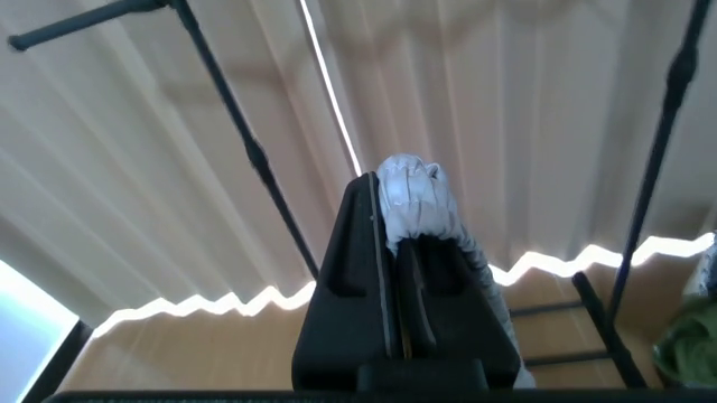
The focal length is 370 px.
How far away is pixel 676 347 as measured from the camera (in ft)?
2.050

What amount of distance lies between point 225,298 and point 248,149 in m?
1.038

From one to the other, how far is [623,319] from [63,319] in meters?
2.145

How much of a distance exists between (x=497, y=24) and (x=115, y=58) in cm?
88.3

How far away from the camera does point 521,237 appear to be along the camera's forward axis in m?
1.237

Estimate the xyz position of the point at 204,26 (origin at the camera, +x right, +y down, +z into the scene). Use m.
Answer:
(-0.317, -0.367, 0.791)

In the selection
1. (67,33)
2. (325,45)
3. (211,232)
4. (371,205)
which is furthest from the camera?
(211,232)

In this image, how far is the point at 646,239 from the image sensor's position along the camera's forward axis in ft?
3.891

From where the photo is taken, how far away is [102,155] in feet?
3.534

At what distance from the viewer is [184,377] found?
1390 mm

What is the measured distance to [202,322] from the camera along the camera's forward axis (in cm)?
155.4

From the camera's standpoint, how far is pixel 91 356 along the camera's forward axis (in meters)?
1.589

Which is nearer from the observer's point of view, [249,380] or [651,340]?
[651,340]

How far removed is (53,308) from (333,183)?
4.628 ft

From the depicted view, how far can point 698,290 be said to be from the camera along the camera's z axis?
685 millimetres

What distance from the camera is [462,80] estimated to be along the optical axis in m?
0.895

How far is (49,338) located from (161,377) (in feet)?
1.834

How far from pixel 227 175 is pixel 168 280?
27.01 inches

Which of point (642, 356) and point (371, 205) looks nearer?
point (371, 205)

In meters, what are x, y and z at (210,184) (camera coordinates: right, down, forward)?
(-0.435, -0.045, 1.126)

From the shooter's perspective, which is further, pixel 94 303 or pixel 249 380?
pixel 94 303

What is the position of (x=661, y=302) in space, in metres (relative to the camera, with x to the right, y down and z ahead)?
(0.916, 0.312, 1.095)

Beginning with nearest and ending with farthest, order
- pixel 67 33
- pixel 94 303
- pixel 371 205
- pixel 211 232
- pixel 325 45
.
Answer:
pixel 371 205
pixel 67 33
pixel 325 45
pixel 211 232
pixel 94 303
